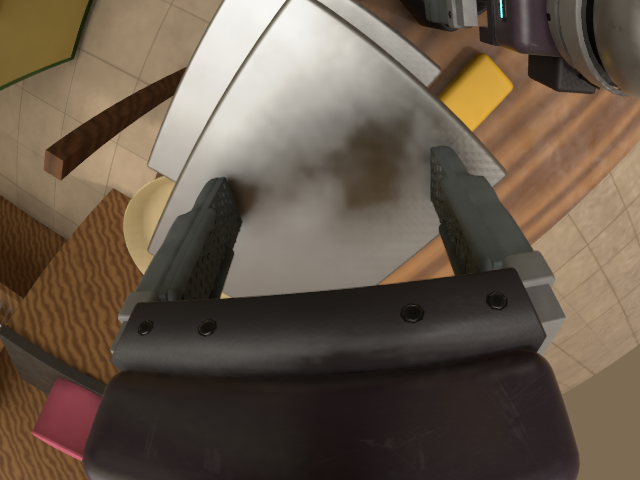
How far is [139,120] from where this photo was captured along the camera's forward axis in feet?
3.670

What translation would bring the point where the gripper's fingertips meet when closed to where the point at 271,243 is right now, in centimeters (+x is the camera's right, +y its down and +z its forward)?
(-3.1, 2.7, 2.5)

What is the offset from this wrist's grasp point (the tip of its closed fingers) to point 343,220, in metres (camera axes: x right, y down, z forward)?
(0.007, 0.016, 0.013)

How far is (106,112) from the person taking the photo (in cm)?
59.6

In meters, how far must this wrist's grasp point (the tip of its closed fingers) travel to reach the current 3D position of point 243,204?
0.045

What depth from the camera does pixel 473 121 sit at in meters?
0.333

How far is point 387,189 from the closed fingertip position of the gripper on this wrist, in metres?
0.028

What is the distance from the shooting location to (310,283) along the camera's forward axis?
0.640 ft

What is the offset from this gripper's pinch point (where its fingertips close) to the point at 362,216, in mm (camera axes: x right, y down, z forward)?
(17, 14, 11)

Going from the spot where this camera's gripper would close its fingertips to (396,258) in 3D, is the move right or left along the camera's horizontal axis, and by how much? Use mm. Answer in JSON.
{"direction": "right", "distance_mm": 38}

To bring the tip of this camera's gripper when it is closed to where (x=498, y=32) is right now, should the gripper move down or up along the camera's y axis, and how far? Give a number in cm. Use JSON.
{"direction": "up", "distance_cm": 8.2}

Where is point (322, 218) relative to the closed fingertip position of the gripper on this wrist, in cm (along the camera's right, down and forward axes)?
(-0.3, 1.5, 1.3)

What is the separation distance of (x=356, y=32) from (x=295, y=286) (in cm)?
14.3

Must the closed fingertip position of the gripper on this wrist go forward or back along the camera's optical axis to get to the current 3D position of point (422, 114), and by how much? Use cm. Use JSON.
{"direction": "back", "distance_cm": 2.4}

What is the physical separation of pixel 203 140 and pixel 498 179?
0.143m

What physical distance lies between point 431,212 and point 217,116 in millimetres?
112

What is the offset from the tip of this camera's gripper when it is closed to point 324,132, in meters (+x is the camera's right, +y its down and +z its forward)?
(-0.003, -0.021, -0.016)

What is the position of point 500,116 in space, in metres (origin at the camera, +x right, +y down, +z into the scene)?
(0.225, -0.154, 0.345)

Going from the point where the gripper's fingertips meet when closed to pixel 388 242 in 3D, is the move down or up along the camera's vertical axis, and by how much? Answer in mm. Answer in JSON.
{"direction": "down", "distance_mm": 27}

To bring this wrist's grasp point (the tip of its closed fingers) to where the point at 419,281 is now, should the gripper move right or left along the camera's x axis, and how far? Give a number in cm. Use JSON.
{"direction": "right", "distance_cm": 1.7}
